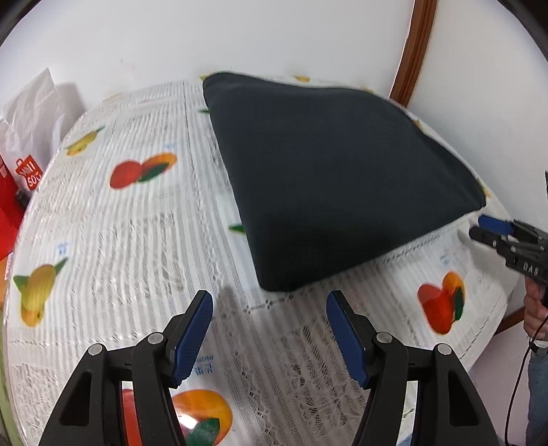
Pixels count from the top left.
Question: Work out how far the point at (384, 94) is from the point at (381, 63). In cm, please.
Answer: 13.3

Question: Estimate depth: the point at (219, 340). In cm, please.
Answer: 11.6

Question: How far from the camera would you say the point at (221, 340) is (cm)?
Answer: 11.6

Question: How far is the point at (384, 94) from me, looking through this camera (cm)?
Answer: 64.7

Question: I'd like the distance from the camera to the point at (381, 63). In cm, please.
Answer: 54.1

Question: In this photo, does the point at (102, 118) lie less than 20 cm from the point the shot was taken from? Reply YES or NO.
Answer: NO

